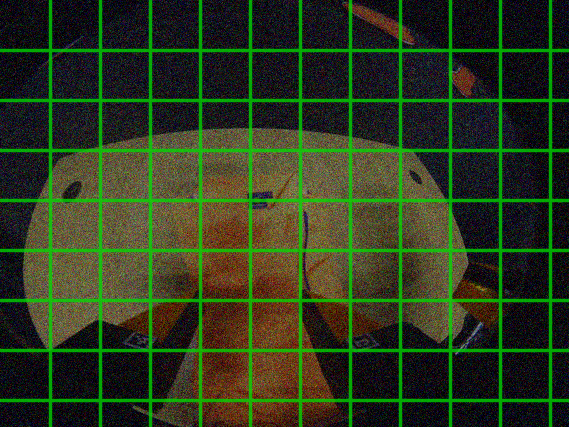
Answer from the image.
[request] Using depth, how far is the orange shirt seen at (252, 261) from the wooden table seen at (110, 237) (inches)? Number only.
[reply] 9.4
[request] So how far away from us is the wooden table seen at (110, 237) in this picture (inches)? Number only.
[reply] 8.1
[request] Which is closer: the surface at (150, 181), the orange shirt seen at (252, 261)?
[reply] orange shirt seen at (252, 261)
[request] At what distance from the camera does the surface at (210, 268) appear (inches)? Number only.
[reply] 8.8
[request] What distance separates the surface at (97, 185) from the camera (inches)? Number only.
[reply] 9.4
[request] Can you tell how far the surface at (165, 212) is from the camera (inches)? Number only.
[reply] 10.0
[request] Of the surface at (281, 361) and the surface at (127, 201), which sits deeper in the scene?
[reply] surface at (127, 201)
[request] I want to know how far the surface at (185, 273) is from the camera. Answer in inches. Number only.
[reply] 8.5
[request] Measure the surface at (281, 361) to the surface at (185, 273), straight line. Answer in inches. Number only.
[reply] 7.6
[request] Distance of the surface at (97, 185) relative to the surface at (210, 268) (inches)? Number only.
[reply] 12.6
